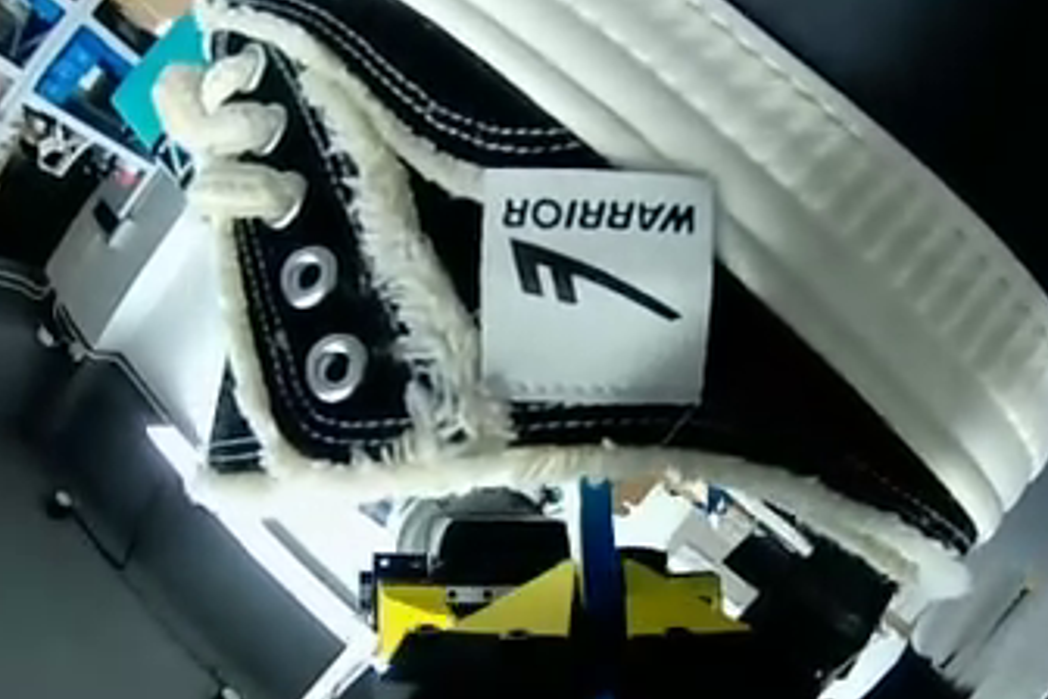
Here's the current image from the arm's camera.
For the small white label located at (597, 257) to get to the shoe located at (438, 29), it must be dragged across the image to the left.
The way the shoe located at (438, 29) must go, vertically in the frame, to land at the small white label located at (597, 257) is down.
